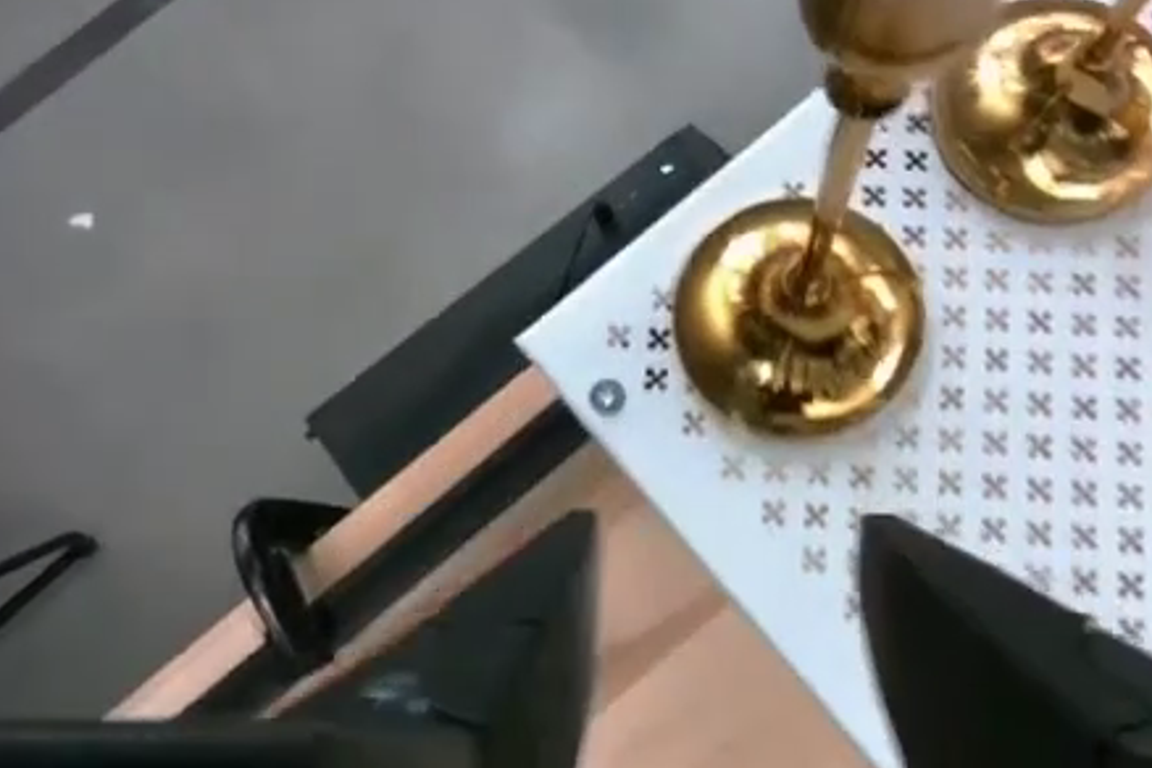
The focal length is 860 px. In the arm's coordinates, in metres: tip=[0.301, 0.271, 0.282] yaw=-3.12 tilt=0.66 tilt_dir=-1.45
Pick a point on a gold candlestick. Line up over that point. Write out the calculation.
Gold candlestick: pixel (1061, 88)
Where the gripper would land: (735, 654)
Error right in the picture ~ 0.089 m
Error up in the picture ~ 0.133 m
Picture right, in the arm's axes = (cos(yaw), sin(yaw)) = (cos(-3.12), sin(-3.12)) = (-1.000, -0.022)
Picture up, in the arm's axes = (-sin(yaw), cos(yaw)) = (0.022, -1.000)
Move = error right * picture right + error up * picture up = 0.089 * (-1.000, -0.022) + 0.133 * (0.022, -1.000) = (-0.086, -0.135) m
New position = tip + move = (0.301, 0.271) + (-0.086, -0.135) = (0.215, 0.136) m
Length of the move = sqrt((-0.086)**2 + (-0.135)**2) = 0.160 m
Lined up before moving (within 0.02 m)? 0.160 >= 0.02, so no
